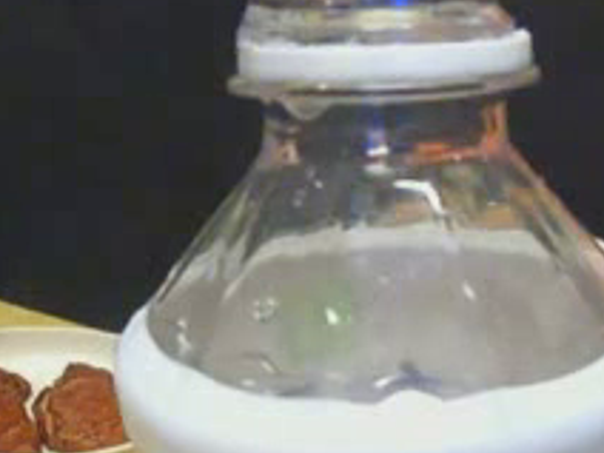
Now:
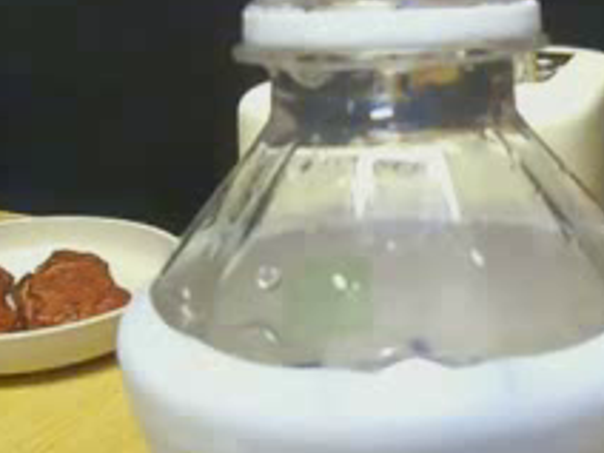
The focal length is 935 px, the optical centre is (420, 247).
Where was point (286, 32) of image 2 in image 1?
moved
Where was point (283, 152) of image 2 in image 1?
moved
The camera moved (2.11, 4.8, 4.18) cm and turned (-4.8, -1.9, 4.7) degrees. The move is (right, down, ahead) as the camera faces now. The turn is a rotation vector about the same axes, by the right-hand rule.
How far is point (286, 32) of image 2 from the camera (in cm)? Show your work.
Same point in image 1: it moved, so can't triangulate
Estimated depth ≈ 8.6 cm
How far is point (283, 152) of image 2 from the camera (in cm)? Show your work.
Same point in image 1: it moved, so can't triangulate
Estimated depth ≈ 9.2 cm
